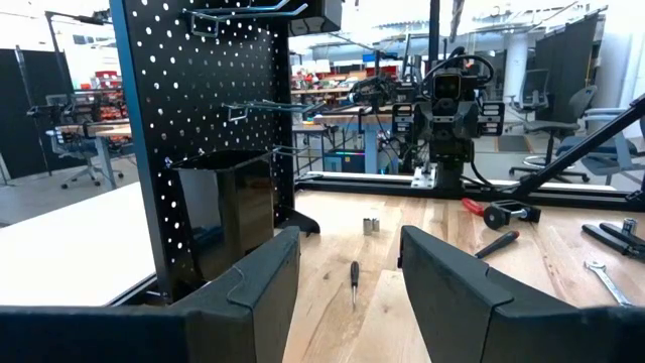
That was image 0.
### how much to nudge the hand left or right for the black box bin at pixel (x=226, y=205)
Best guess: 4.1 in left.

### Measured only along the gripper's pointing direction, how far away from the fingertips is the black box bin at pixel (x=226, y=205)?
7.6 in forward.

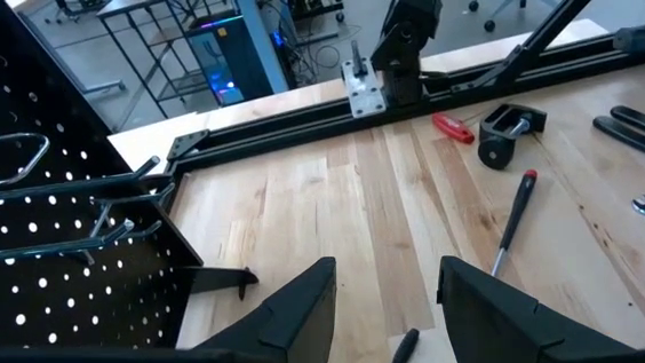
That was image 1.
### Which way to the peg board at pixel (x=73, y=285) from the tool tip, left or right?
Left, no doubt.

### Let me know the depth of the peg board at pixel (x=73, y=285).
I'd estimate 10.2 in.

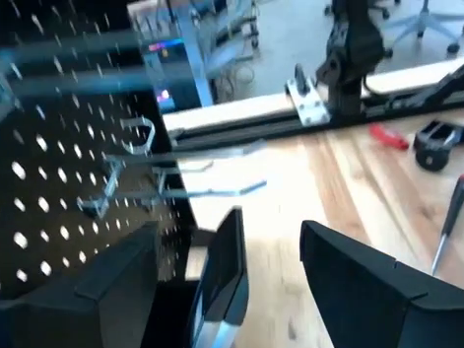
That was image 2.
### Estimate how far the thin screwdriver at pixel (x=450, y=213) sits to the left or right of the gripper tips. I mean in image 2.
I'd say 11.8 in right.

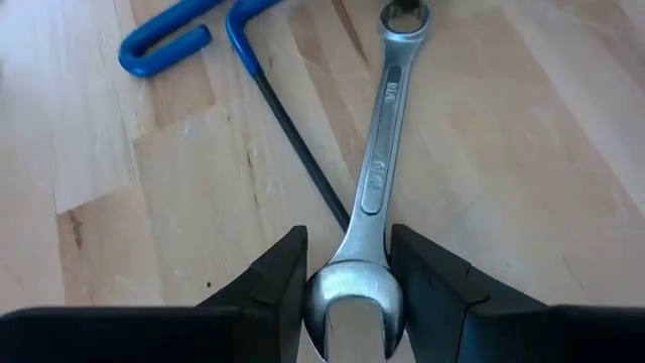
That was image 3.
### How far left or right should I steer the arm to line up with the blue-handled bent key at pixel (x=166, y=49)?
It's 3.4 in left.

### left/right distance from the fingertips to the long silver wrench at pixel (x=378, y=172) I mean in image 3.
For the long silver wrench at pixel (x=378, y=172): 0.4 in right.

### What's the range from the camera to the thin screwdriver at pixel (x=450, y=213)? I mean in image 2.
Roughly 15.8 in.

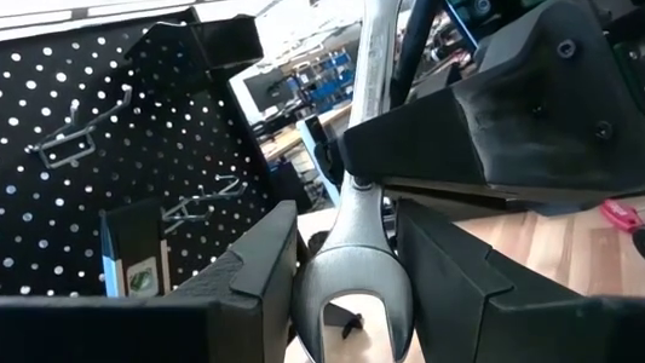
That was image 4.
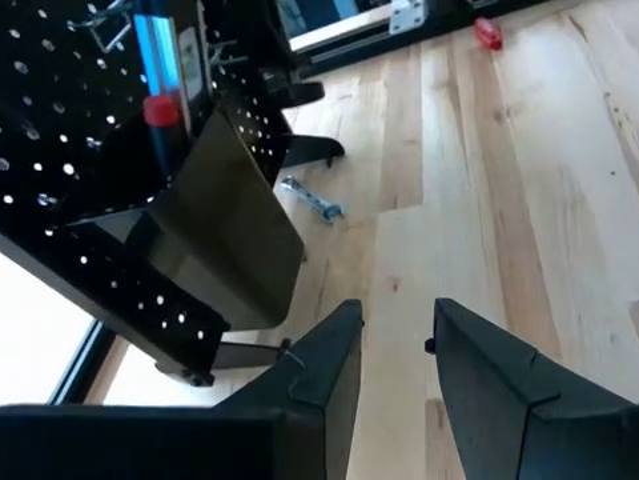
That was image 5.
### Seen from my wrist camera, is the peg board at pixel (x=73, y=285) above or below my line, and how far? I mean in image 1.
About 3.3 in down.

